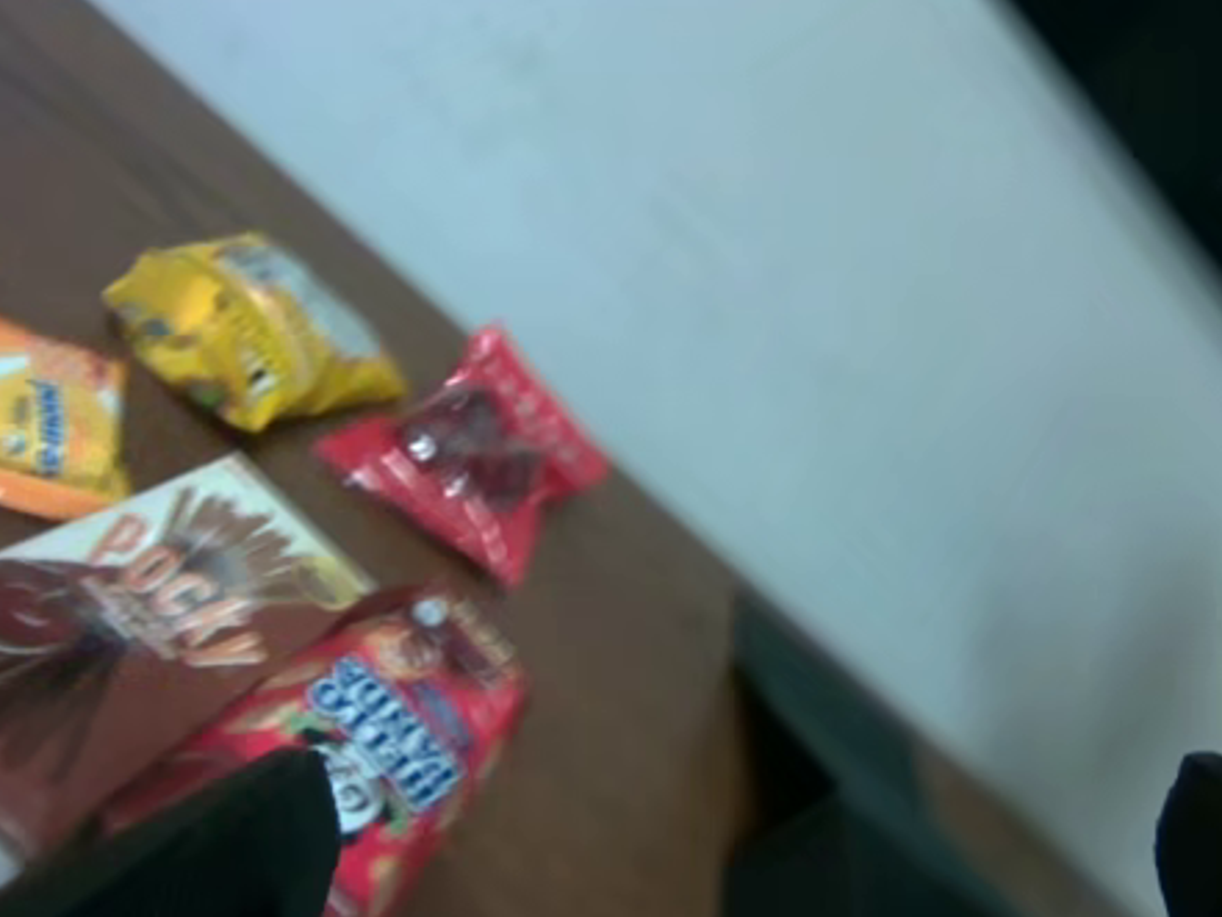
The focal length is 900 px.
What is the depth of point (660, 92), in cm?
56.7
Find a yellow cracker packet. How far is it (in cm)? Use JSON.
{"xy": [250, 339], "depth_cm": 36.2}
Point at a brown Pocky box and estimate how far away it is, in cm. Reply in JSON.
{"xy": [54, 660], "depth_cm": 24.6}
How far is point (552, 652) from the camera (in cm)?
44.8
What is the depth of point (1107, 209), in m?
0.597
